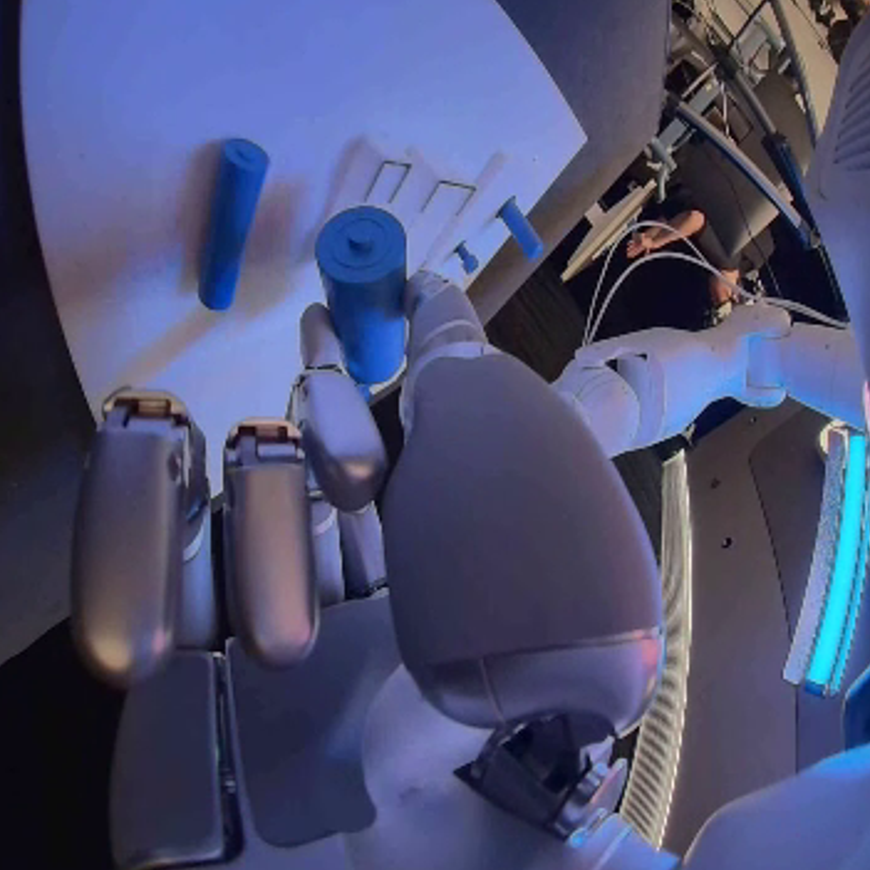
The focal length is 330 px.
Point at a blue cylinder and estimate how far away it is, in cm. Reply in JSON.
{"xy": [241, 167], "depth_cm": 7.9}
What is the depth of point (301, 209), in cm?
12.6
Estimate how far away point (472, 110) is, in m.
0.141
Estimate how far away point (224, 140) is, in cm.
8.0
